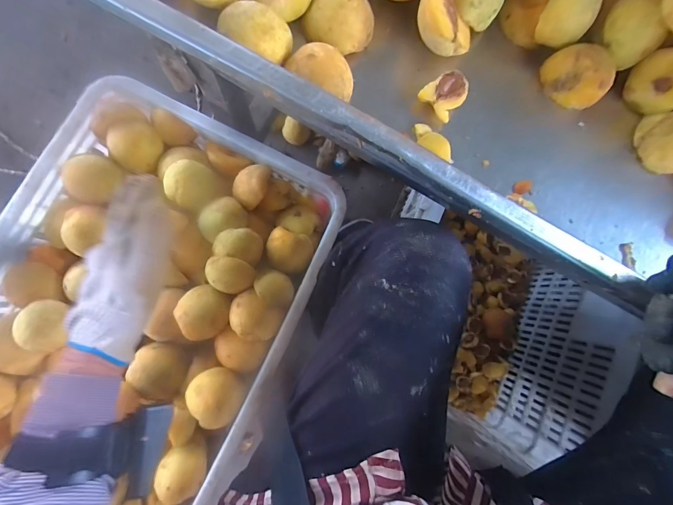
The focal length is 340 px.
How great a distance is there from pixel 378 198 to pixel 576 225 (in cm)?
41.5

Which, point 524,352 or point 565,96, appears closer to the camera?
point 565,96

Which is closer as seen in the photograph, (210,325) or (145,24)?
(145,24)

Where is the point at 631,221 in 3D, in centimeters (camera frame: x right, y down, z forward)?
(29.7, -3.2, 33.8)

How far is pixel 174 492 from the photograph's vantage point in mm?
372

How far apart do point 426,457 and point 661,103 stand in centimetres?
41.6

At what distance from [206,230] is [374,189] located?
0.392m

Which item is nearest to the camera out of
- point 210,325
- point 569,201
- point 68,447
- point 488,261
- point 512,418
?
point 68,447

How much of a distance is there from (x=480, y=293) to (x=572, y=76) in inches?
17.20

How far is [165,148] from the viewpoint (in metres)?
0.443

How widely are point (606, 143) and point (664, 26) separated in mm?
103

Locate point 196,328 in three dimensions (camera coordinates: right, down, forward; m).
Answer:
(-0.167, 0.091, 0.401)

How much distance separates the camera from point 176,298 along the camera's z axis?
1.342 ft

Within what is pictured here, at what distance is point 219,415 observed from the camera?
394mm

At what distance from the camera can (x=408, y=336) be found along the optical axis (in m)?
0.266

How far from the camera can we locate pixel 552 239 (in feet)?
0.897

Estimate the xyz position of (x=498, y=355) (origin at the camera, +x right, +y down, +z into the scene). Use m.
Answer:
(0.302, 0.193, 0.628)

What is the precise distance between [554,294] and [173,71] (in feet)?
2.198

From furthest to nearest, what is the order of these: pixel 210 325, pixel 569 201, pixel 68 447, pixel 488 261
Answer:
pixel 488 261 → pixel 210 325 → pixel 569 201 → pixel 68 447

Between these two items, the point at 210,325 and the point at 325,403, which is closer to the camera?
the point at 325,403

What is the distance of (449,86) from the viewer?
1.051ft

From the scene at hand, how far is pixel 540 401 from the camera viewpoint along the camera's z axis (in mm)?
534

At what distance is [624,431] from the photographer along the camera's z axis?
350 mm
